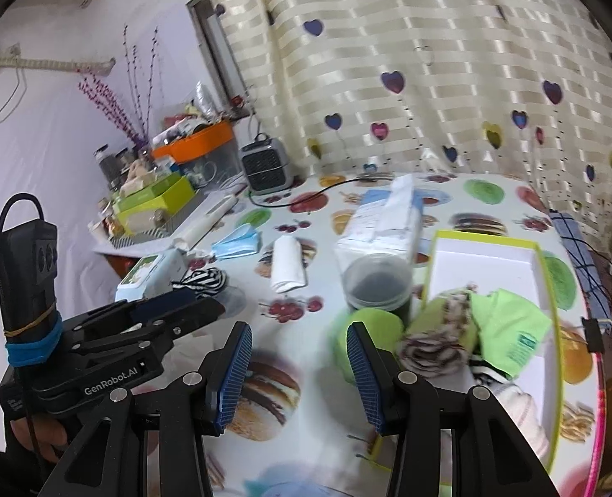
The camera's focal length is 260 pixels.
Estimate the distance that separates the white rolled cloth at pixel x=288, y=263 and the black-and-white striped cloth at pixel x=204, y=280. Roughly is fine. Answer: approx. 0.13 m
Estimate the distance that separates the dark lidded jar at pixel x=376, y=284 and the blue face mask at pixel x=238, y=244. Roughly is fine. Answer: approx. 0.27 m
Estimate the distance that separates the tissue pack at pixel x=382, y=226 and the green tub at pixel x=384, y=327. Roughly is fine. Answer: approx. 0.11 m
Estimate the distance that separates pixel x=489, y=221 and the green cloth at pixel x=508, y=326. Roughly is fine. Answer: approx. 0.24 m
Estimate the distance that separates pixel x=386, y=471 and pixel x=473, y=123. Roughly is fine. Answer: approx. 0.71 m
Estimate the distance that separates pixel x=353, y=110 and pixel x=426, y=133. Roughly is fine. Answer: approx. 0.20 m
